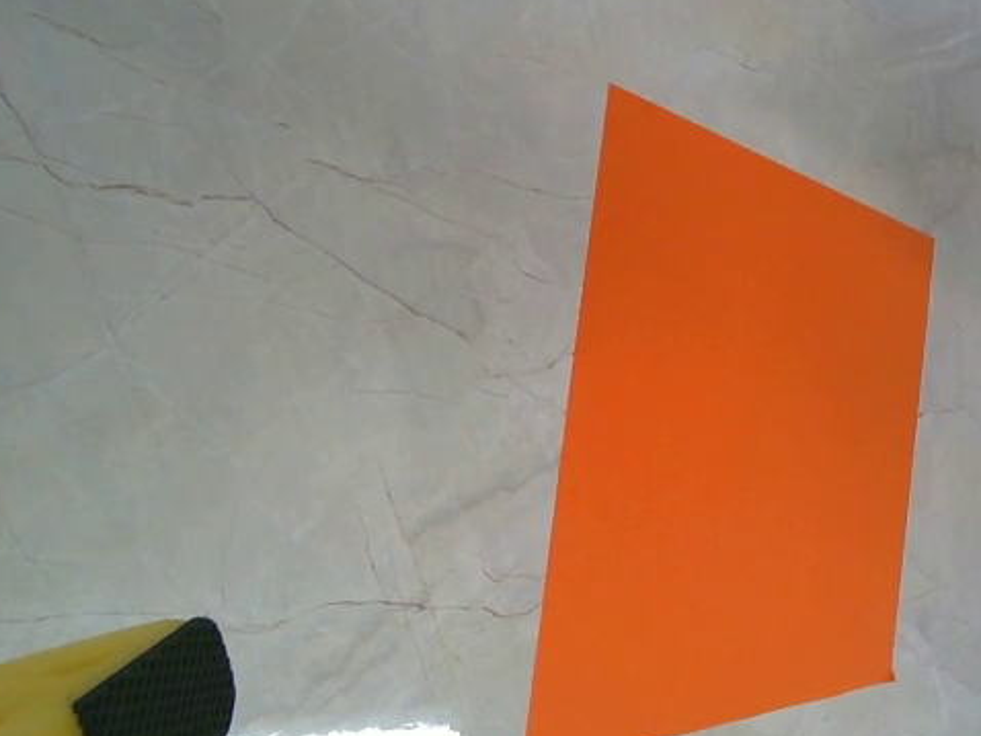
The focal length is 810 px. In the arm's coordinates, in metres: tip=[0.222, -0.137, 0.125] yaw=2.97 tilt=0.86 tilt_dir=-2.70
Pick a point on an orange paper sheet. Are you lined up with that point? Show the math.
Orange paper sheet: at (727, 566)
Where the gripper would land if lowered straight down: (267, 520)
Offset right in the picture ≈ 0.152 m
Offset up in the picture ≈ -0.038 m
Picture right, in the arm's axes = (cos(yaw), sin(yaw)) = (cos(2.97), sin(2.97)) = (-0.985, 0.171)
Picture up, in the arm's axes = (-sin(yaw), cos(yaw)) = (-0.171, -0.985)
Move = offset right × picture right + offset up × picture up = 0.152 × (-0.985, 0.171) + (-0.038) × (-0.171, -0.985) = (-0.143, 0.063) m
Goal = tip + move = (0.222, -0.137) + (-0.143, 0.063) = (0.079, -0.074) m
Distance to move = √((-0.143)² + 0.063²) = 0.156 m
Lined up (within 0.02 m)? 0.156 ≥ 0.02, so no
